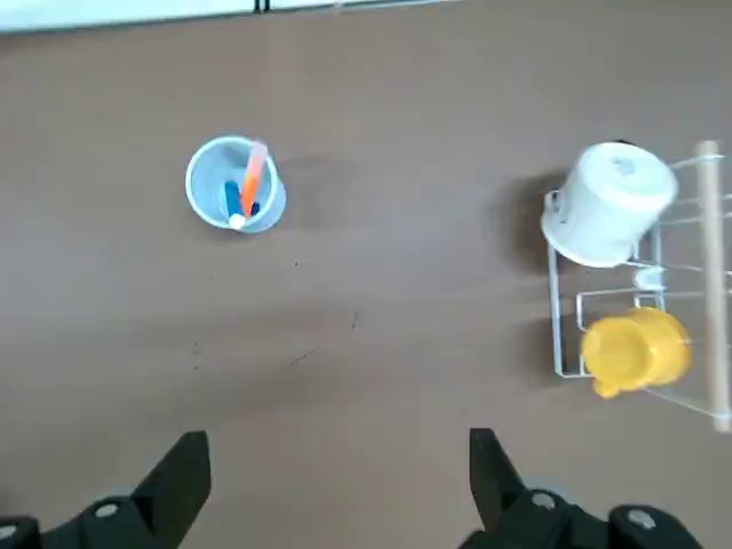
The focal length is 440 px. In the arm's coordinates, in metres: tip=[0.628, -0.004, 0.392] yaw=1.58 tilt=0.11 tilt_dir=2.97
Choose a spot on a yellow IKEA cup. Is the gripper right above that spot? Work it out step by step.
Yellow IKEA cup: at (636, 349)
Where the gripper would land: (355, 320)
Gap right in the image ~ 0.247 m
Gap up in the image ~ -0.012 m
Image right, in the arm's axes = (cos(yaw), sin(yaw)) = (cos(1.58), sin(1.58)) = (-0.009, 1.000)
Image up, in the arm's axes = (-sin(yaw), cos(yaw)) = (-1.000, -0.009)
Move = gap right * image right + gap up * image up = 0.247 * (-0.009, 1.000) + (-0.012) * (-1.000, -0.009) = (0.010, 0.247) m
Goal = tip + move = (0.628, -0.004) + (0.010, 0.247) = (0.638, 0.243) m
Length of the move = sqrt(0.010**2 + 0.247**2) = 0.247 m
Lined up (within 0.02 m)? 0.247 >= 0.02, so no
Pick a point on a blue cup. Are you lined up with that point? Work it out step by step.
Blue cup: at (220, 160)
Where the gripper would land: (355, 320)
Gap right in the image ~ -0.137 m
Gap up in the image ~ 0.174 m
Image right, in the arm's axes = (cos(yaw), sin(yaw)) = (cos(1.58), sin(1.58)) = (-0.009, 1.000)
Image up, in the arm's axes = (-sin(yaw), cos(yaw)) = (-1.000, -0.009)
Move = gap right * image right + gap up * image up = -0.137 * (-0.009, 1.000) + 0.174 * (-1.000, -0.009) = (-0.173, -0.139) m
Goal = tip + move = (0.628, -0.004) + (-0.173, -0.139) = (0.455, -0.143) m
Length of the move = sqrt((-0.173)**2 + (-0.139)**2) = 0.222 m
Lined up (within 0.02 m)? 0.222 >= 0.02, so no
